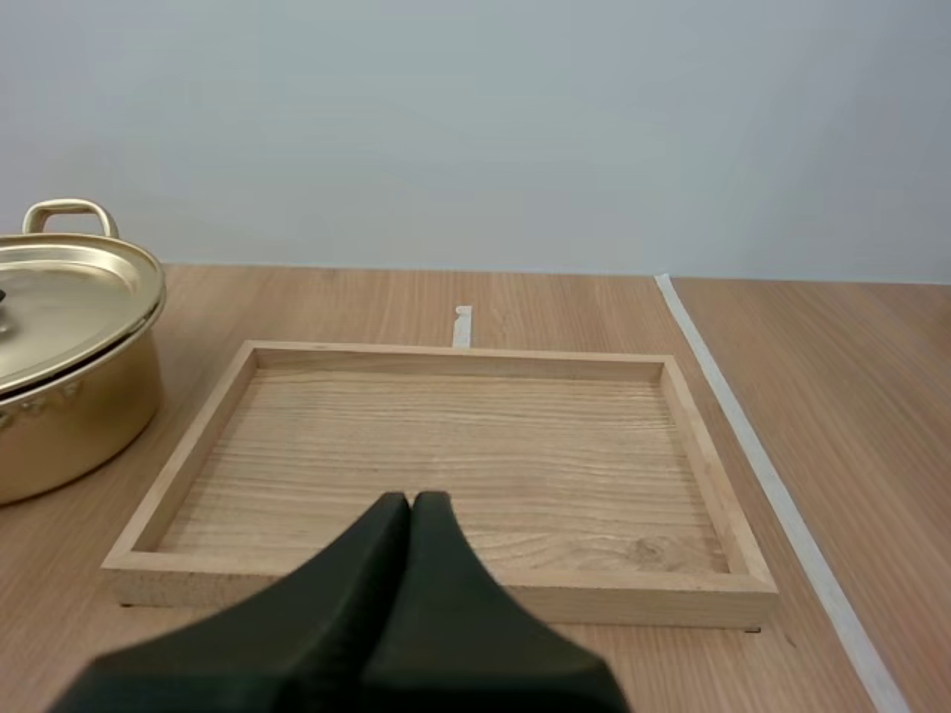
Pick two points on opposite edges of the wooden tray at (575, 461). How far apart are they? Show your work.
True size ≈ 25.9 cm
Opposite edges: (161, 472), (733, 493)
Size in pixels = sqrt((733 - 161)^2 + (493 - 472)^2) = 572 px
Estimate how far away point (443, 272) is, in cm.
47.8
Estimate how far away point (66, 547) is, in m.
0.254
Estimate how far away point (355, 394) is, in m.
0.332
